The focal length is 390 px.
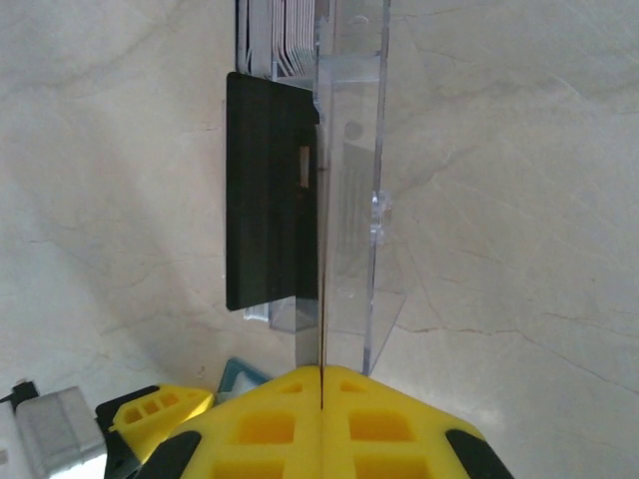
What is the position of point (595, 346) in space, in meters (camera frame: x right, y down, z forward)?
(0.136, 0.051, 0.189)

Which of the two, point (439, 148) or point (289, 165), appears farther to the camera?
point (439, 148)

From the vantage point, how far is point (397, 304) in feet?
0.721

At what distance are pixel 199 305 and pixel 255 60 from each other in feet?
0.574

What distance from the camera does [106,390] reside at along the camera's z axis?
31.3 cm

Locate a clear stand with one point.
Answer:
(354, 200)

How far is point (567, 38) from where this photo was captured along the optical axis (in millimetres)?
175

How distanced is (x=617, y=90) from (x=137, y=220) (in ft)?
0.935

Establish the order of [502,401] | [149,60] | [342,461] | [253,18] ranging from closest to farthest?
[342,461]
[253,18]
[502,401]
[149,60]

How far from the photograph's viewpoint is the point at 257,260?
0.496ft

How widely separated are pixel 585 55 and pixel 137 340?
12.70 inches

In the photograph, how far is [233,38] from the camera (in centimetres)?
23.2

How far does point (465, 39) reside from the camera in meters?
0.190

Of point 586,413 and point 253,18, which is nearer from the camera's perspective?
point 253,18

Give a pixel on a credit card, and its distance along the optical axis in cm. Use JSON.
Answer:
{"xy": [267, 195], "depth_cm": 15.0}

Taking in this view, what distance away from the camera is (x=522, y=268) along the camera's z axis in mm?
195

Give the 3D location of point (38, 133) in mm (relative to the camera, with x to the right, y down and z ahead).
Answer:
(-213, -83, 300)

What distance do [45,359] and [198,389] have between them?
0.167 m

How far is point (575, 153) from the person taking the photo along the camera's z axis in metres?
0.181
